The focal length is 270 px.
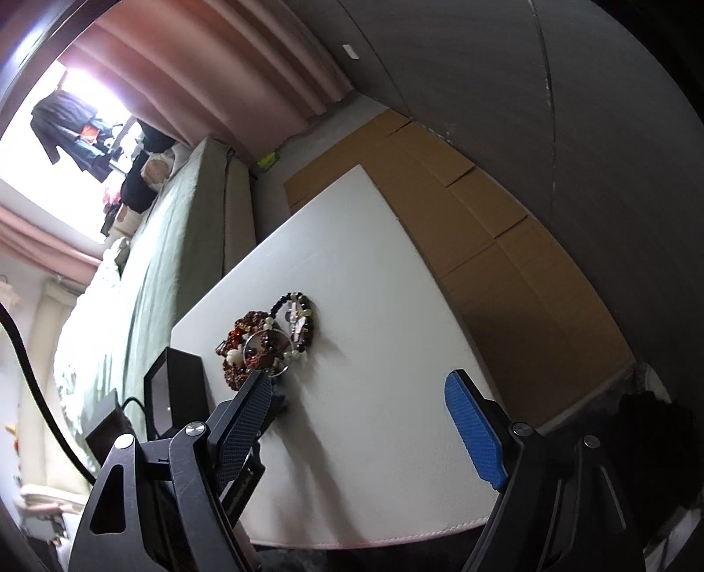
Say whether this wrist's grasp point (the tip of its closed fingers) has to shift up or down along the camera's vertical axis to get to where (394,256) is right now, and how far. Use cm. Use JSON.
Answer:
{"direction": "up", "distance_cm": 7.4}

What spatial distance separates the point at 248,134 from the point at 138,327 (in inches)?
47.70

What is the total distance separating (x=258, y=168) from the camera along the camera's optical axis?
1430 millimetres

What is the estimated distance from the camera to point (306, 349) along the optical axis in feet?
0.784

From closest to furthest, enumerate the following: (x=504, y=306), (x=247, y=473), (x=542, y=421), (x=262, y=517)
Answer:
(x=247, y=473) < (x=262, y=517) < (x=542, y=421) < (x=504, y=306)

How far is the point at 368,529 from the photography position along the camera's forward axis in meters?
0.151

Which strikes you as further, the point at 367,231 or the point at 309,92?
the point at 309,92

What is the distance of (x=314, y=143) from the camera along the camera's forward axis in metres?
1.249

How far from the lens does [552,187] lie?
41.1 cm

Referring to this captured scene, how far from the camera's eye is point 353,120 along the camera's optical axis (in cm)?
115.1

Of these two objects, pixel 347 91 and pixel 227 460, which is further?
pixel 347 91

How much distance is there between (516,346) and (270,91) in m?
1.514

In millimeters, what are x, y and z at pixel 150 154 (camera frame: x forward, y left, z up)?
(1116, 1254, 909)

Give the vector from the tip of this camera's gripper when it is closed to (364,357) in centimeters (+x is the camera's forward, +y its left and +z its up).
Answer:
(7.6, -0.6, -0.6)

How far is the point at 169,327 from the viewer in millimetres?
453

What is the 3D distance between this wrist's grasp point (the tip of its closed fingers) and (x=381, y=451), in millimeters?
83

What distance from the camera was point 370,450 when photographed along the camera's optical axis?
17.7cm

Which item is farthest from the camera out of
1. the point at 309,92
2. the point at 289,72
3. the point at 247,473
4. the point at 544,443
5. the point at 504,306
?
the point at 309,92

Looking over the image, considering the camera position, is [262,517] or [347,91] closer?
[262,517]

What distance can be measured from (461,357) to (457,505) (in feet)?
0.333

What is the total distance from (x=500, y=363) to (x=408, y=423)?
44.2 cm

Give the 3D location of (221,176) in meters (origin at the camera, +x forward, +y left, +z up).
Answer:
(1.013, 0.599, 0.565)

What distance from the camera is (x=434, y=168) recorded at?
785 mm

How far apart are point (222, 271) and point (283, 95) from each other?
108.7 cm

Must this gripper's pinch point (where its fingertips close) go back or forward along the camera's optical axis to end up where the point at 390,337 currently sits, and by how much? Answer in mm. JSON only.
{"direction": "forward", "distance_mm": 70}

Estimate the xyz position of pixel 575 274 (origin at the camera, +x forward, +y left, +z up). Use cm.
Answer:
(47.1, -50.5, 6.6)

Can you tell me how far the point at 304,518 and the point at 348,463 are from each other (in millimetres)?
75
